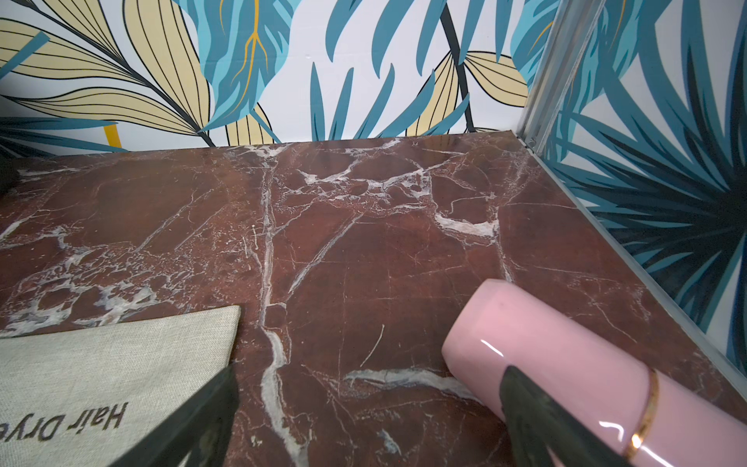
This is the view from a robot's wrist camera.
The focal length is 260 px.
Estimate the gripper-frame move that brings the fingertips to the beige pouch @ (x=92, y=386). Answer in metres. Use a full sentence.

In the end effector's own frame, reaching the beige pouch @ (x=92, y=386) takes a move of 0.194 metres left, 0.086 metres down and 0.054 metres forward.

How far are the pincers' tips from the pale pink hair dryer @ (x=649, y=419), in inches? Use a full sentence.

The pale pink hair dryer @ (x=649, y=419) lies roughly 4.7 inches from the fingertips.

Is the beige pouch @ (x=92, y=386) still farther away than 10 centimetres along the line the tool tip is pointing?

No.

